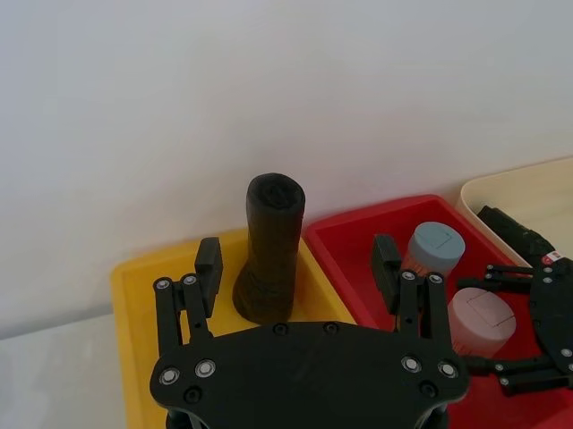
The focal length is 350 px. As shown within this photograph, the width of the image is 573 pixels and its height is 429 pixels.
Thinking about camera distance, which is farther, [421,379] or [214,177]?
[214,177]

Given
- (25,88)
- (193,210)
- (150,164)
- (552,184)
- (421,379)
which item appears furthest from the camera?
(552,184)

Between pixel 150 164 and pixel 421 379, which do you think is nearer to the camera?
pixel 421 379

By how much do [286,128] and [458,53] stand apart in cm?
17.3

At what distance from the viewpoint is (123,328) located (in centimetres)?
28.5

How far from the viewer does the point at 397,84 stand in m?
0.319

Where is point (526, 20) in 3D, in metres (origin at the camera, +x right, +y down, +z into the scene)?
(0.224, -0.182, 0.324)

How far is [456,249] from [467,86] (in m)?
0.165

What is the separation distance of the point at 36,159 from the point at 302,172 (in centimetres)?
22.4

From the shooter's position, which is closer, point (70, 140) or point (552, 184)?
point (70, 140)

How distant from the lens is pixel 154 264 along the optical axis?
13.30 inches

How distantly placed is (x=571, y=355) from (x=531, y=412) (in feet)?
0.474

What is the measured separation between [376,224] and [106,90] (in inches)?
12.07

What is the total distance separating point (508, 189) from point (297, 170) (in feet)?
1.098

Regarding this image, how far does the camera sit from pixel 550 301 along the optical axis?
249 millimetres

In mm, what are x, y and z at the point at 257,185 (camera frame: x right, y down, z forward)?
(-22, -23, 272)

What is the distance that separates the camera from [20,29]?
209 millimetres

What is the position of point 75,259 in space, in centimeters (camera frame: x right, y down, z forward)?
(-19.9, 4.2, 33.1)

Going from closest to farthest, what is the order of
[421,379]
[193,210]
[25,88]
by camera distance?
[421,379]
[25,88]
[193,210]

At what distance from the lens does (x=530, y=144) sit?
1.506 feet

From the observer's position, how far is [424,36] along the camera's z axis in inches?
11.66

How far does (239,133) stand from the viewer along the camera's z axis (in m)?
0.303

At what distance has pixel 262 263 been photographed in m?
0.291
